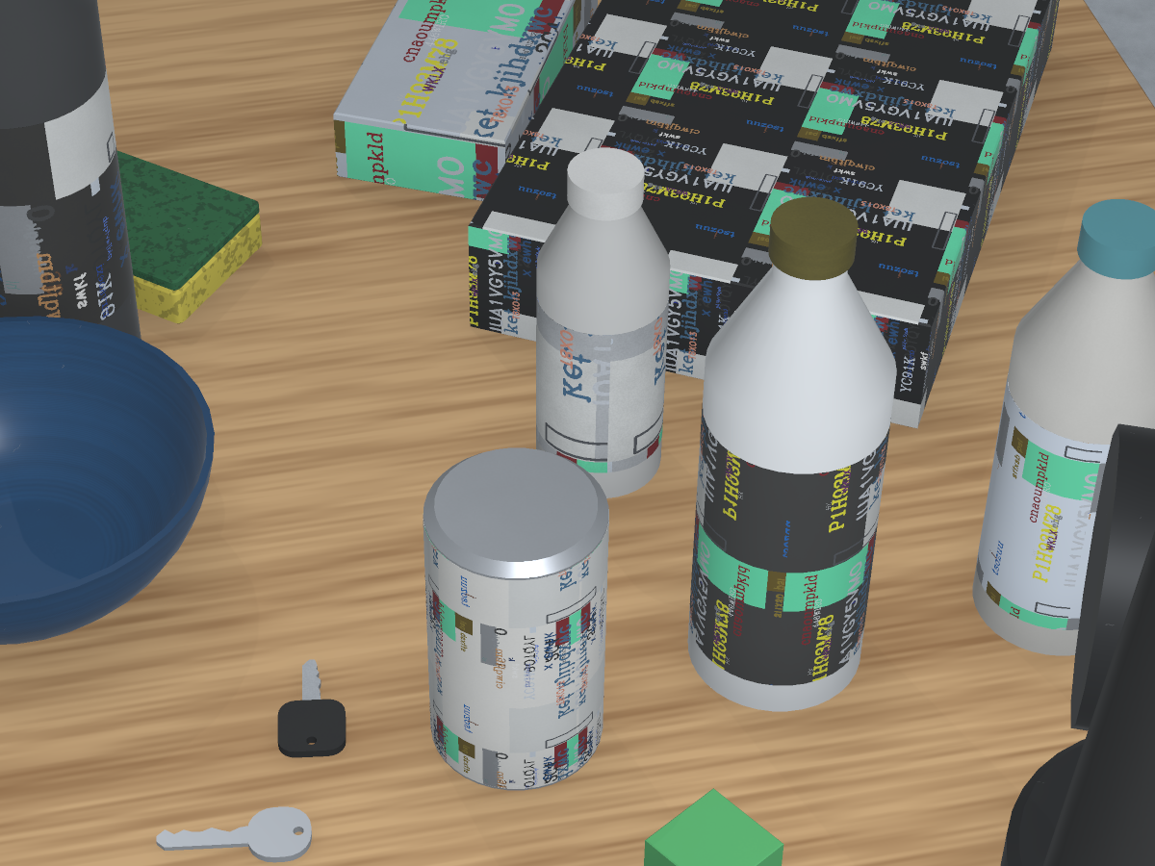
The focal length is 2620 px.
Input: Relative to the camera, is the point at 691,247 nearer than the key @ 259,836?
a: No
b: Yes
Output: a: No
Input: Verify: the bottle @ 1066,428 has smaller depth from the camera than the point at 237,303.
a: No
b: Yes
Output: b: Yes
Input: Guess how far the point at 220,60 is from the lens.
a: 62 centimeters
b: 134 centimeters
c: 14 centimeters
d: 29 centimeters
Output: b: 134 centimeters
